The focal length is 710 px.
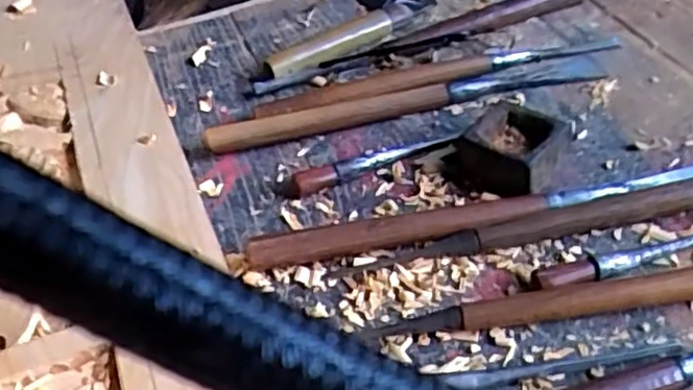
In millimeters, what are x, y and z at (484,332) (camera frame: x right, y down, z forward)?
(64, 63, 330)

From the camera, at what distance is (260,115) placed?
0.458 metres

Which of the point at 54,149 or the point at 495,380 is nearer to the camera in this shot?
the point at 495,380

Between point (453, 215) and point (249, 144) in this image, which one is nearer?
point (453, 215)

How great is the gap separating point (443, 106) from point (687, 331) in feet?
0.660

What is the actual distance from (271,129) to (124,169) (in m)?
0.111

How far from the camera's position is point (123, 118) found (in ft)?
1.320

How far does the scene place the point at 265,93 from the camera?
50.0cm

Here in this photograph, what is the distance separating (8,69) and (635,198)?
0.377 meters

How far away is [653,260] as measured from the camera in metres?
0.344

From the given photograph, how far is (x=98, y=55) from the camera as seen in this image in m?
0.449

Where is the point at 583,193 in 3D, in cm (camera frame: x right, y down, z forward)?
(12.5, -0.1, 37.5)

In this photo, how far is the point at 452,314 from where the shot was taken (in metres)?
0.333

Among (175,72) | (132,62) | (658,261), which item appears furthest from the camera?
(175,72)

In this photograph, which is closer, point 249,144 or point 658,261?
point 658,261

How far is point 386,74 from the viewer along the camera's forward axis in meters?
0.471

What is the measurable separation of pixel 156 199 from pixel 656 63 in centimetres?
34.0

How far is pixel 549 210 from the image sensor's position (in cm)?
36.8

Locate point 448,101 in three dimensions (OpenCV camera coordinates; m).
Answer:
(0.065, -0.060, 0.458)

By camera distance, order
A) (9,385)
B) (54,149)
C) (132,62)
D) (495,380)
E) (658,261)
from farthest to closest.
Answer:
(132,62) > (54,149) > (658,261) > (495,380) > (9,385)

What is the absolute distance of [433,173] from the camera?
16.32 inches

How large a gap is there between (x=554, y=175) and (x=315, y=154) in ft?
0.478

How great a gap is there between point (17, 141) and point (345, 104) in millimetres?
192
